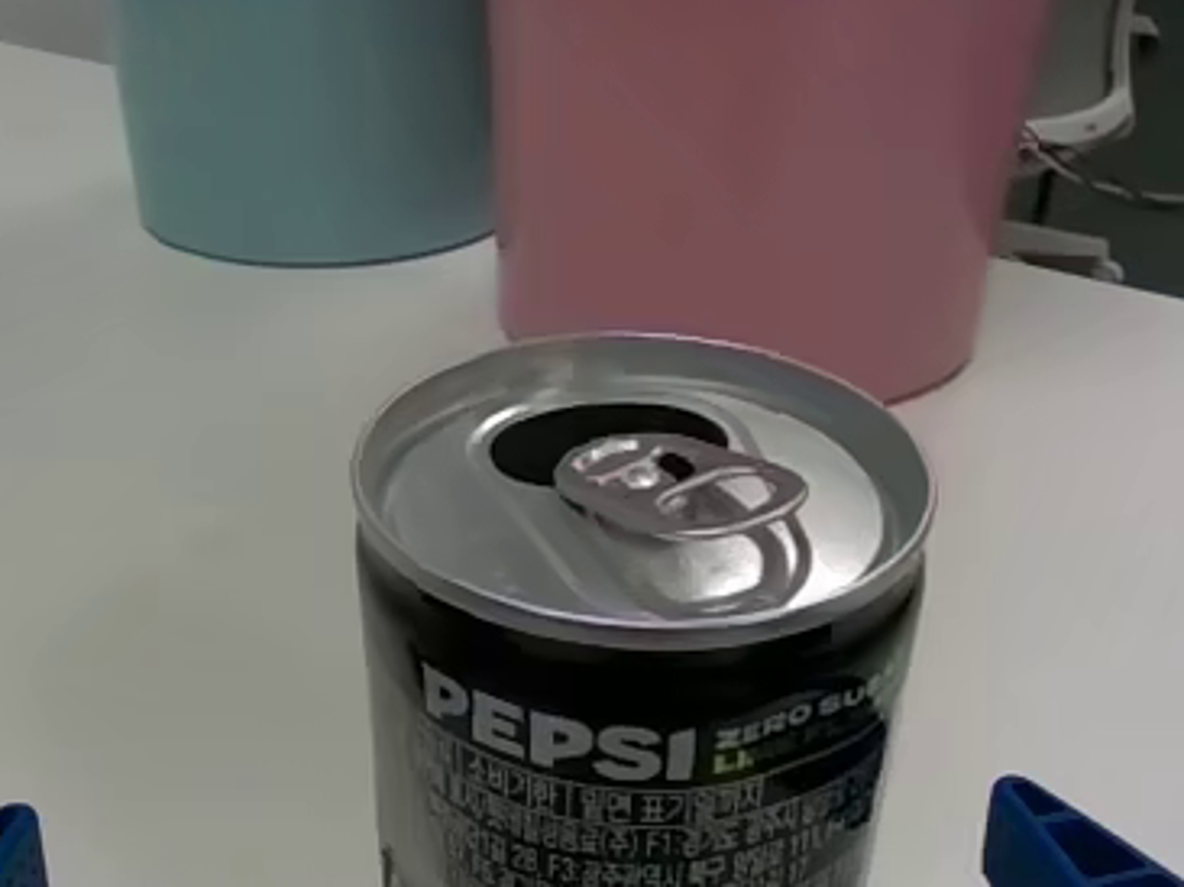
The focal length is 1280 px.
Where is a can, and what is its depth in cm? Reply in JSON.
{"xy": [635, 687], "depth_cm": 9.6}
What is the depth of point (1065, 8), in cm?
216.3
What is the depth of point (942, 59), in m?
0.298
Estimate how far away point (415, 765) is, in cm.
11.3
